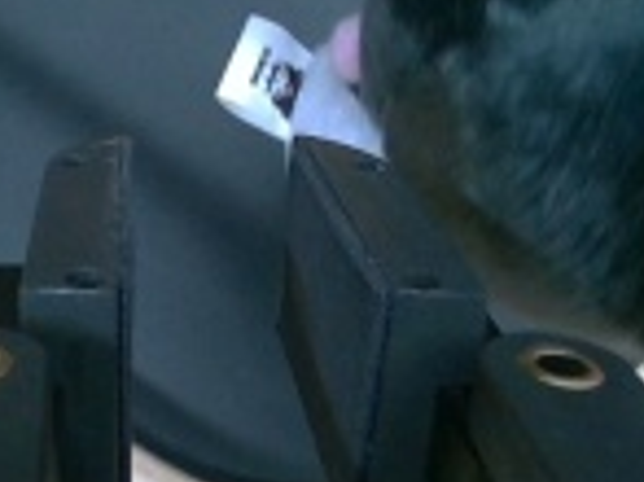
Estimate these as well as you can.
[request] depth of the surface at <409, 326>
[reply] 8.0 cm from the camera.
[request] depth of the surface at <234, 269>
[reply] 22.9 cm from the camera.
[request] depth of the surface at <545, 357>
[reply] 7.9 cm from the camera.
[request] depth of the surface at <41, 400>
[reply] 6.7 cm from the camera.
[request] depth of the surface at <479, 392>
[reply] 7.8 cm from the camera.
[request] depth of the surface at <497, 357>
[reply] 7.8 cm from the camera.
